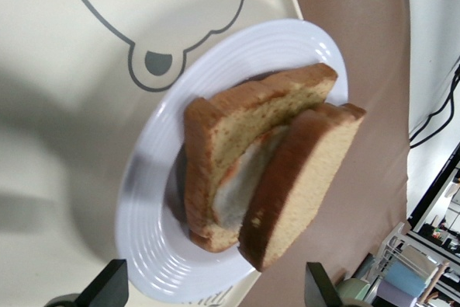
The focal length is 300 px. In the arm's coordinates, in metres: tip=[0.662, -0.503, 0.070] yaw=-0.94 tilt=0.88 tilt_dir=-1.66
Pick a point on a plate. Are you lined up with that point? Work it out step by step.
Plate: pixel (170, 269)
Going straight down, the gripper lands at: (168, 228)
Gap right in the image ≈ -0.006 m
Gap up in the image ≈ -0.032 m
Image right, in the arm's axes = (cos(yaw), sin(yaw)) = (cos(-0.94), sin(-0.94)) = (0.590, -0.808)
Image up, in the arm's axes = (-sin(yaw), cos(yaw)) = (0.808, 0.590)
Move = gap right × image right + gap up × image up = -0.006 × (0.590, -0.808) + (-0.032) × (0.808, 0.590) = (-0.029, -0.014) m
New position = tip + move = (0.662, -0.503) + (-0.029, -0.014) = (0.633, -0.517) m
Distance to move = √((-0.029)² + (-0.014)²) = 0.032 m
Lined up (within 0.02 m)? 0.032 ≥ 0.02, so no
